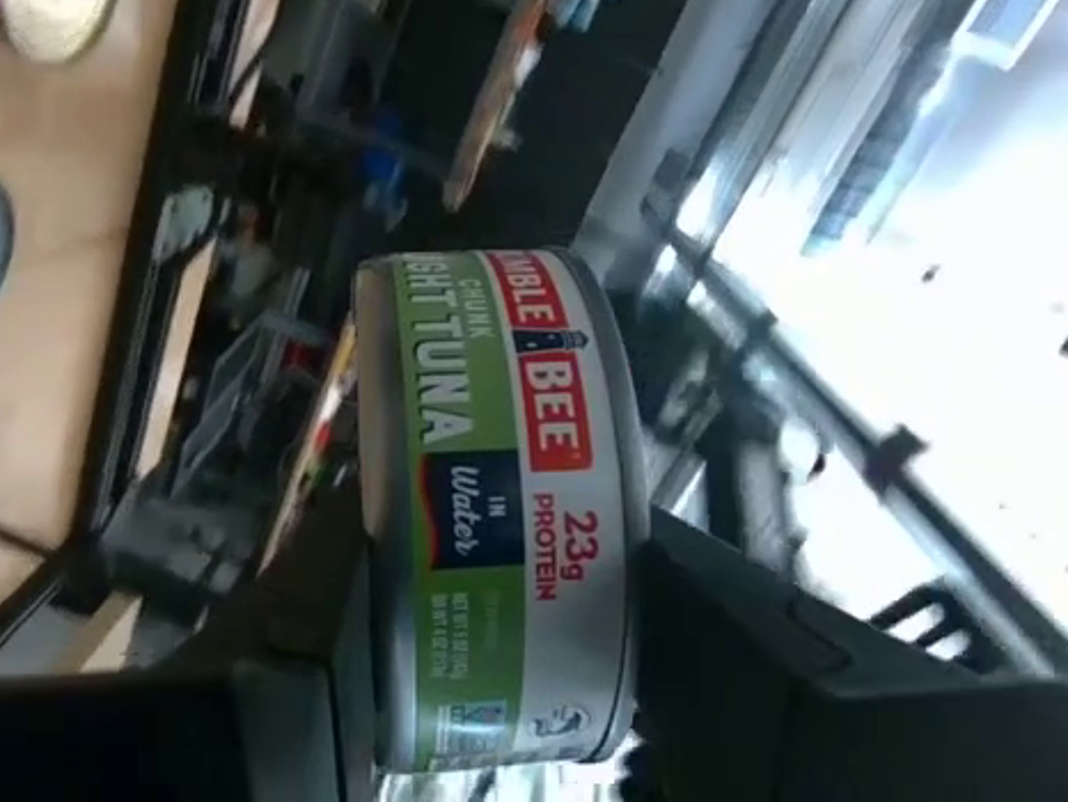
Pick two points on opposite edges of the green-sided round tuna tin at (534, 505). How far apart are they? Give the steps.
True size ≈ 3.4 cm
Endpoints: (363, 516), (644, 499)
Size in the image = √((644 − 363)² + (516 − 499)²) = 282 px
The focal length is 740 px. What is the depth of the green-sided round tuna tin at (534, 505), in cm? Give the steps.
Distance = focal length × true size / size in the image = 740 × 3.4 / 282 = 8.9 cm
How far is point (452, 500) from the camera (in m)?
0.087
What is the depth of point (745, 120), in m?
3.982
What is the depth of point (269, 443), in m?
3.572
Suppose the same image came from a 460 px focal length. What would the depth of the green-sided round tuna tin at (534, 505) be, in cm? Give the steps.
Distance = focal length × true size / size in the image = 460 × 3.4 / 282 = 5.5 cm
